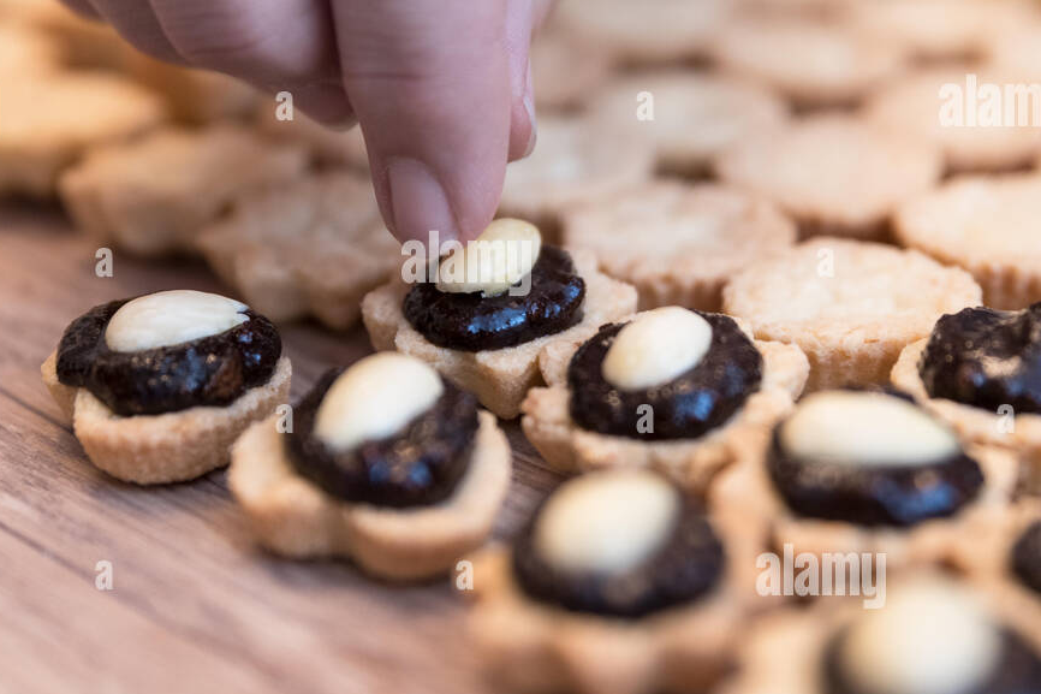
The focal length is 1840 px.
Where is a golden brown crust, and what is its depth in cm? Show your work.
Position in the image: (368, 525)
Endpoints: (233, 496), (497, 515)
Span in the image = √((497 - 233)² + (515 - 496)²) = 265 px
Actual span ≈ 3.0 cm
Depth = focal length · actual span / span in the image = 1840 · 3.0 / 265 = 20.8 cm
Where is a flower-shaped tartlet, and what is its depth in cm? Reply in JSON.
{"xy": [903, 653], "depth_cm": 17.2}
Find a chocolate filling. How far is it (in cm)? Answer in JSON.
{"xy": [993, 689], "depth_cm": 17.3}
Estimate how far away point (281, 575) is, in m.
0.212
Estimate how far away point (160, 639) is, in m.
0.203
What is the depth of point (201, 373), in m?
0.222
